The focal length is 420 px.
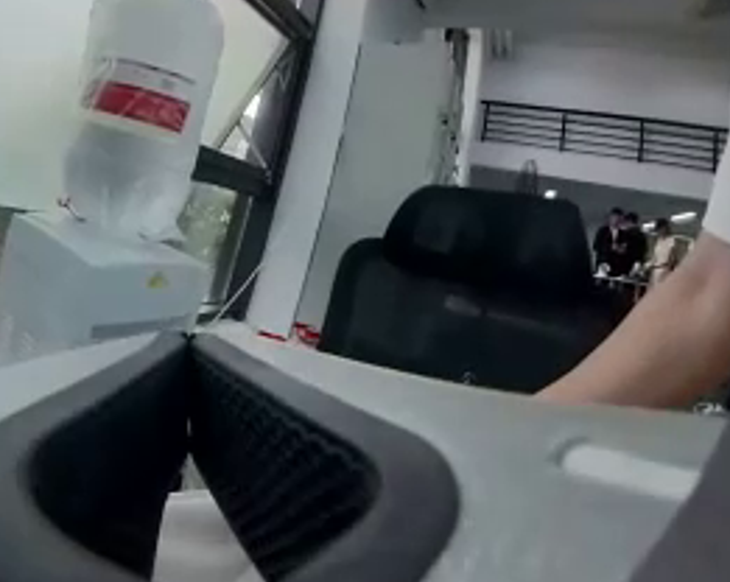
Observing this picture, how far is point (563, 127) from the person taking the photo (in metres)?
6.628

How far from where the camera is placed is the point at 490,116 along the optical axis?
22.428 feet

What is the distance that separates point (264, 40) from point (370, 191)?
86.1cm

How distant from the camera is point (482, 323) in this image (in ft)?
2.666

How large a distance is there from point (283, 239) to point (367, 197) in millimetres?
436

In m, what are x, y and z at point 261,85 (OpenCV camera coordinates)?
(-0.451, -0.973, 1.848)

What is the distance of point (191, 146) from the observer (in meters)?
0.673

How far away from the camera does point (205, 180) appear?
1529 mm

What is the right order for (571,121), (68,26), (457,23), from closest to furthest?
(68,26) → (457,23) → (571,121)

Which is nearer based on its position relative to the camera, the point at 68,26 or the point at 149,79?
the point at 149,79

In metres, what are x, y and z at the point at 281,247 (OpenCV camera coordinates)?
(-0.381, -0.193, 2.006)

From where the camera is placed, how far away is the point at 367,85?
6.049ft

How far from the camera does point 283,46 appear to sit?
5.986 ft

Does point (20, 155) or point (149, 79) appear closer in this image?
point (149, 79)

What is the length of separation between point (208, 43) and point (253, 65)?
126.7 cm

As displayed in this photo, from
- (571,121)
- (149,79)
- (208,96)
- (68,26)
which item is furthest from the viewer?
(571,121)

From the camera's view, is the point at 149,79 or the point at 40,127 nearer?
the point at 149,79

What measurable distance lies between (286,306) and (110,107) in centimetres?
150.9

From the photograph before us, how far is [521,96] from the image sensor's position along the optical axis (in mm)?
6608

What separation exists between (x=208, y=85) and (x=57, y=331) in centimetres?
50.3

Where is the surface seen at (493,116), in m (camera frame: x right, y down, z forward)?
(2.213, -2.629, 6.829)

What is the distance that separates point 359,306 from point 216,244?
1386mm

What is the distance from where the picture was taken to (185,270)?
0.729 meters
